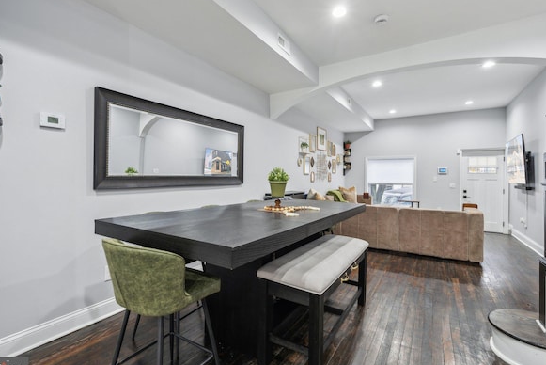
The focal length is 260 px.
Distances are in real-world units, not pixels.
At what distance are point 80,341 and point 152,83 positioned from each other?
2.21 meters

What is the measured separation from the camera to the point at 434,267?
3.64m

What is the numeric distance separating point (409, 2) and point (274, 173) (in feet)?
6.87

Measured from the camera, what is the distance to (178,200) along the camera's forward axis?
283 cm

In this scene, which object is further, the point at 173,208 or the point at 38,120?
the point at 173,208

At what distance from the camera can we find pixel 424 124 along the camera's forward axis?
7311 mm

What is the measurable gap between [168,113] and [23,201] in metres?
1.40

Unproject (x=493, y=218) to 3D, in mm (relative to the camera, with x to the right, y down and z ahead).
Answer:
(5065, 828, 6291)

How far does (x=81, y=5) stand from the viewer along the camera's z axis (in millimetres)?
1995

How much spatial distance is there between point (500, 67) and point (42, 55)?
5647 millimetres

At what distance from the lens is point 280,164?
15.8 ft

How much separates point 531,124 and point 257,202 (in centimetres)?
507

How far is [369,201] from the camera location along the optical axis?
675 cm

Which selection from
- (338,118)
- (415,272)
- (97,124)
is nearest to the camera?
(97,124)

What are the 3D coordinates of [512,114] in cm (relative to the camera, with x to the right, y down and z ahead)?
(508, -145, 578)

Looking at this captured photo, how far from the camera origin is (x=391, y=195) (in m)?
7.85

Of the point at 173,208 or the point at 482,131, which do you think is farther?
the point at 482,131

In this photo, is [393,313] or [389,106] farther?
[389,106]

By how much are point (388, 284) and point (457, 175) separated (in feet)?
17.5

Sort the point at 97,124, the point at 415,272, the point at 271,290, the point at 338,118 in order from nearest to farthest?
the point at 271,290, the point at 97,124, the point at 415,272, the point at 338,118

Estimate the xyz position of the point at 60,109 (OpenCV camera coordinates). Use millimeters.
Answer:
(-1565, -536, 1884)

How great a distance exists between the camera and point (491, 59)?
299cm

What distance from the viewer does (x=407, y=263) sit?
377cm
